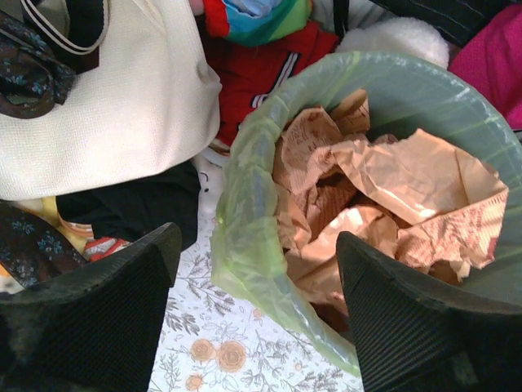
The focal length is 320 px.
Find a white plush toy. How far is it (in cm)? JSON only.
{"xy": [410, 36], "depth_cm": 38.1}
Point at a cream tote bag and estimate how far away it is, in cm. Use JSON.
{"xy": [139, 114], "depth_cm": 32.4}
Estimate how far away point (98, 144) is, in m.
0.331
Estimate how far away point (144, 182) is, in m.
0.379
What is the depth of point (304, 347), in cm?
46.5
